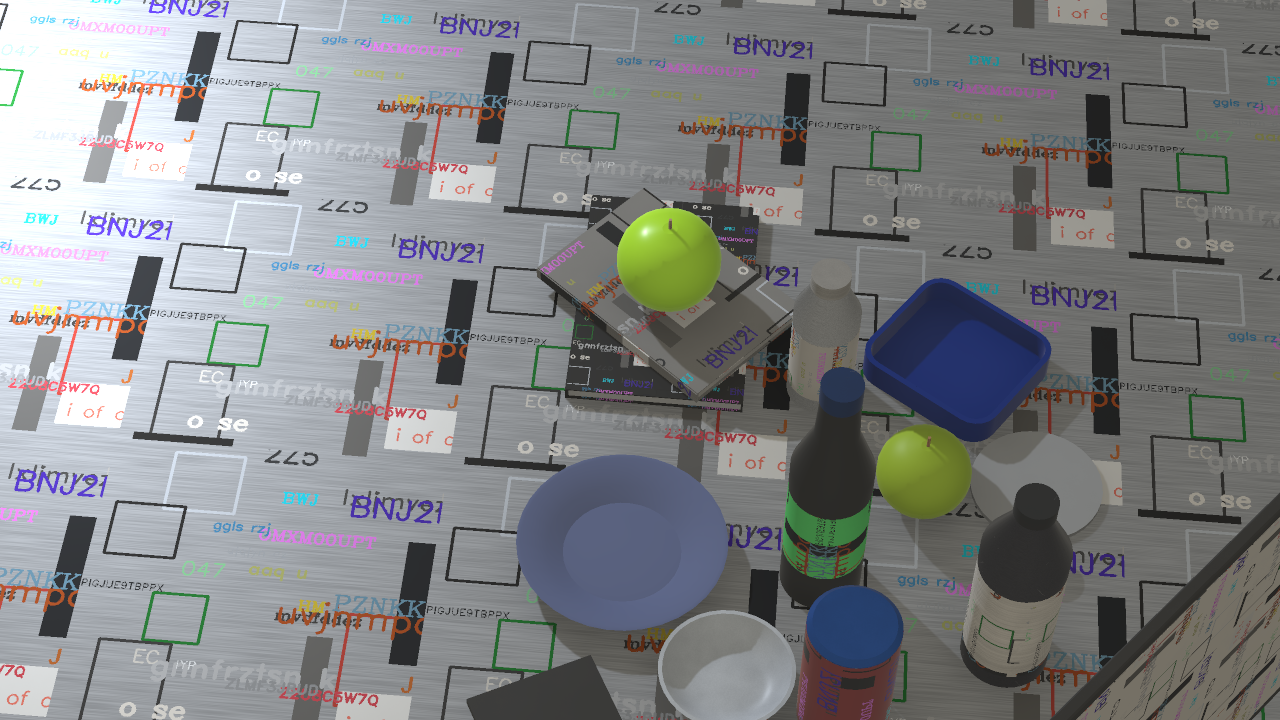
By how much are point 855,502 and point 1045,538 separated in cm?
13.7

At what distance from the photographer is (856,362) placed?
2.092m

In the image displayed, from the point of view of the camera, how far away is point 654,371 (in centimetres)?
207.0

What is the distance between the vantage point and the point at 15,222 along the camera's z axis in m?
2.170

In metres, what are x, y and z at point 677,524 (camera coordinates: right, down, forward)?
(0.028, 0.123, 1.989)

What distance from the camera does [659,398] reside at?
2.060 meters

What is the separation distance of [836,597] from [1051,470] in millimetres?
289

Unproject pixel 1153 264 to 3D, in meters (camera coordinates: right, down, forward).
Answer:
(0.415, -0.077, 2.158)

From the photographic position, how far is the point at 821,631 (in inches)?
70.70

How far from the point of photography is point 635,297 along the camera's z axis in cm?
206.7

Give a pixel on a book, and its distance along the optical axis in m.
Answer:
[677,336], 2.078 m

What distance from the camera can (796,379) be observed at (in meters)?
2.044

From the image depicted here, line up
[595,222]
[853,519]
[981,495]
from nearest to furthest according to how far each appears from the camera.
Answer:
[853,519], [981,495], [595,222]

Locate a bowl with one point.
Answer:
(726, 667)

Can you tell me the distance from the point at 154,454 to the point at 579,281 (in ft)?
1.174

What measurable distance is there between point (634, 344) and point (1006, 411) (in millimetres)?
291

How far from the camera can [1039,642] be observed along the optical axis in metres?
1.872

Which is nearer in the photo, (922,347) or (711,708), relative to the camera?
(711,708)

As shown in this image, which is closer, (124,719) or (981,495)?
(124,719)
